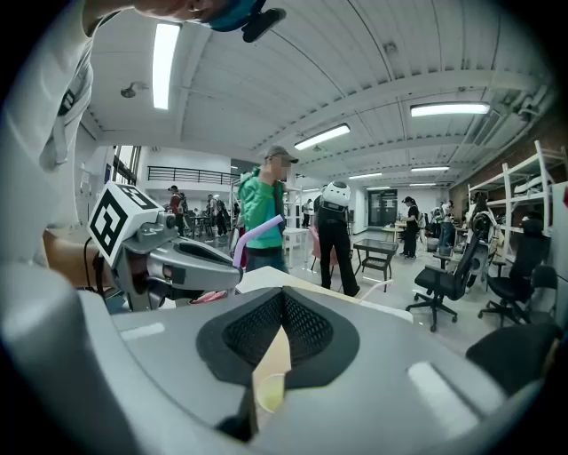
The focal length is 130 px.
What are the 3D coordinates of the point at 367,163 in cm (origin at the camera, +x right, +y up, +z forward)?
(304.9, 219.0, 413.6)

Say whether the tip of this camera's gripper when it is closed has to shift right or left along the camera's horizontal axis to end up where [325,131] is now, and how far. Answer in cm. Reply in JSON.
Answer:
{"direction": "right", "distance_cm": 76.8}

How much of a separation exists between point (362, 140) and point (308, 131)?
1.453 m

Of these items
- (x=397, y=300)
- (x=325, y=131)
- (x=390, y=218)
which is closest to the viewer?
(x=397, y=300)

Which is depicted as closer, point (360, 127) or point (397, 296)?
point (397, 296)

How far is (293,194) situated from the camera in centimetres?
442.6

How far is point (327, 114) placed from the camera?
1808 millimetres

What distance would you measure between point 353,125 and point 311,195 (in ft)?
10.561

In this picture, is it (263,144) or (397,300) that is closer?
(397,300)

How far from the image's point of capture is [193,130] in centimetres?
226.4

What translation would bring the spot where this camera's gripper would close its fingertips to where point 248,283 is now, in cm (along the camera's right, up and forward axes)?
(-17.5, -26.6, 56.1)

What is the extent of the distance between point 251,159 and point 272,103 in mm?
2153

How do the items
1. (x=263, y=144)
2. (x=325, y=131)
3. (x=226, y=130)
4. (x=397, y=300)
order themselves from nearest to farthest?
1. (x=397, y=300)
2. (x=325, y=131)
3. (x=226, y=130)
4. (x=263, y=144)

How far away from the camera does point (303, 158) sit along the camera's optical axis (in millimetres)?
4280

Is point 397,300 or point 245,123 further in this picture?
point 245,123

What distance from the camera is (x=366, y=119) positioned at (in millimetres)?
1989

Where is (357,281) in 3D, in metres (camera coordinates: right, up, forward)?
(1.287, -0.997, 2.063)

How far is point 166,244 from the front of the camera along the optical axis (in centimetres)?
12.7

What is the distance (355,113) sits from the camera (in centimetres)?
187.9

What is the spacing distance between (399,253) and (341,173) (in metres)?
3.731

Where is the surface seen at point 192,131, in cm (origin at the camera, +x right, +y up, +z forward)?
(-201.3, 205.4, 228.8)

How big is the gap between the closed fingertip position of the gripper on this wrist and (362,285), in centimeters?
242.5

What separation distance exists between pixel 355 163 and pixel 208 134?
15.614ft

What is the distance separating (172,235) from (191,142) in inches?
146.16

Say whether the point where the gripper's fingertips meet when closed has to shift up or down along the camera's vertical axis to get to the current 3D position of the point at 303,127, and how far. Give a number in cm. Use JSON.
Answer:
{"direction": "up", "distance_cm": 188.9}

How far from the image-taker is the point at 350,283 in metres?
1.588

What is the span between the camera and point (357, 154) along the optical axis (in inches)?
131.67
